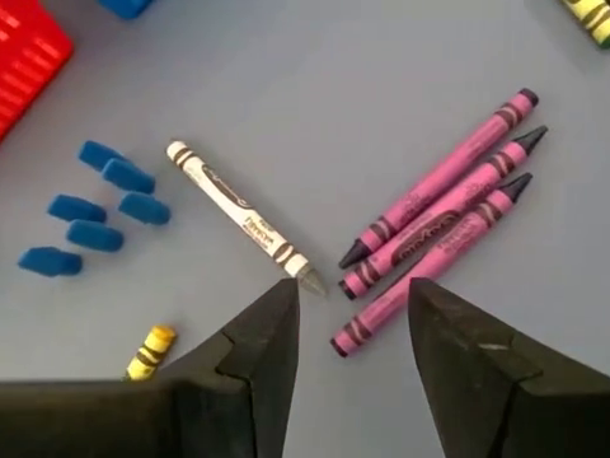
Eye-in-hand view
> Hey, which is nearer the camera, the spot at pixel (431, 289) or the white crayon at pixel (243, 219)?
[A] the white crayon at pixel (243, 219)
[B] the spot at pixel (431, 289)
B
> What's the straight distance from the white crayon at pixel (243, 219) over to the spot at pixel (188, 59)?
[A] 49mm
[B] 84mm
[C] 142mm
B
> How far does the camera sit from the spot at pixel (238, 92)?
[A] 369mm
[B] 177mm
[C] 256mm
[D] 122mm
B
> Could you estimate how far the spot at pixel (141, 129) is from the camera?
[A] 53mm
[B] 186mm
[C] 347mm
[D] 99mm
B
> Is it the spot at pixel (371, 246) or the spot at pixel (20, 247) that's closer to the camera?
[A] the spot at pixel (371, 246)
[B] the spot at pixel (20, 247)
A
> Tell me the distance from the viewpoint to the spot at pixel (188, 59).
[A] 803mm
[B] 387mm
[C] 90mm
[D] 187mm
D
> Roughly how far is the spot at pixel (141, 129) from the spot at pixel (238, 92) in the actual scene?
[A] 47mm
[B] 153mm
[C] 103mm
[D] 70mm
A
